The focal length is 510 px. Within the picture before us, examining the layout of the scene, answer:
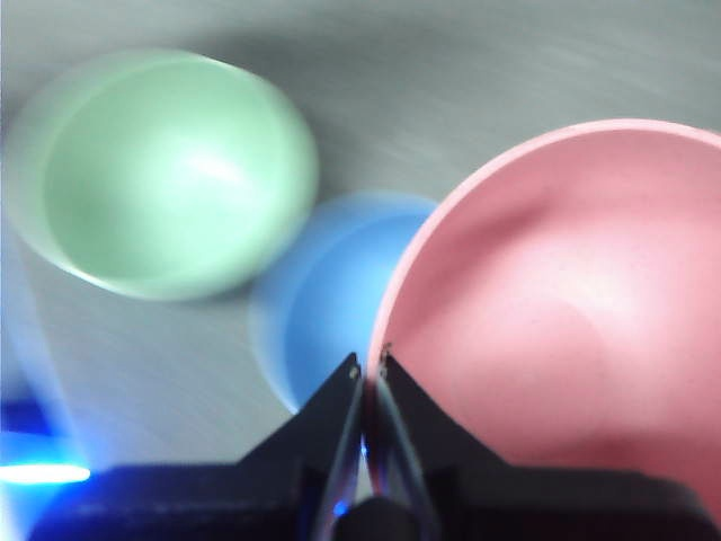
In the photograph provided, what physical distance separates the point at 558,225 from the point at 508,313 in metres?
0.033

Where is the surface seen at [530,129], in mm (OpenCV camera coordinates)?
(123, -108, 392)

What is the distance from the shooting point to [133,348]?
31.9 cm

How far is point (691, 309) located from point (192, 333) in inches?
10.71

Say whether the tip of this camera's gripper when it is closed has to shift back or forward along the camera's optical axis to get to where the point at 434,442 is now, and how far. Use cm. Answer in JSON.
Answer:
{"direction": "back", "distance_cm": 4.7}

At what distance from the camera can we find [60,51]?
36.4 centimetres

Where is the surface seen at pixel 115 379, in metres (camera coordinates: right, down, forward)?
(-0.156, 0.068, 0.313)

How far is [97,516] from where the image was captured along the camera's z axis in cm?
5.3

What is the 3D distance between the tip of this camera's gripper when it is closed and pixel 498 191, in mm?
60

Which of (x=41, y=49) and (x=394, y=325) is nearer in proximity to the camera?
(x=394, y=325)

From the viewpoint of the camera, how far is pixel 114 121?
330mm

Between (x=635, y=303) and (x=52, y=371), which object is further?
(x=52, y=371)

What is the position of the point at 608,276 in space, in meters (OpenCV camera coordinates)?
(0.080, 0.003, 0.171)

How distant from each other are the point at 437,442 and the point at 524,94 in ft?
1.213

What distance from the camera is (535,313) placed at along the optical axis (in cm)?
17.2

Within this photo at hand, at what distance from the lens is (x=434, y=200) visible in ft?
1.197

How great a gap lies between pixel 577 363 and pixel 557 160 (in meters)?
0.071

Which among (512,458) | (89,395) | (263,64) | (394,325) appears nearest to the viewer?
(394,325)

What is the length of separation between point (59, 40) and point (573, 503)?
43.9 centimetres

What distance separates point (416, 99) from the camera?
38.4 centimetres

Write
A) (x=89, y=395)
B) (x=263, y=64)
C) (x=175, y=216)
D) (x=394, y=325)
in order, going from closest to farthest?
(x=394, y=325)
(x=89, y=395)
(x=175, y=216)
(x=263, y=64)

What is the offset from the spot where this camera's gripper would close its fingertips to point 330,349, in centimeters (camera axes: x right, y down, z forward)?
(-2.4, 2.5, 18.2)

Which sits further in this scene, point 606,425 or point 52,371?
point 52,371

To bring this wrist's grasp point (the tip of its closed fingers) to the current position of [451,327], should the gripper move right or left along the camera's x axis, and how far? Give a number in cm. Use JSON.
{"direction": "right", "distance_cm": 2.7}

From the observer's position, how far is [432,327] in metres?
0.159

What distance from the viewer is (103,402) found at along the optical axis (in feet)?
1.015

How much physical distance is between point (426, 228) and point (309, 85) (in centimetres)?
28.7
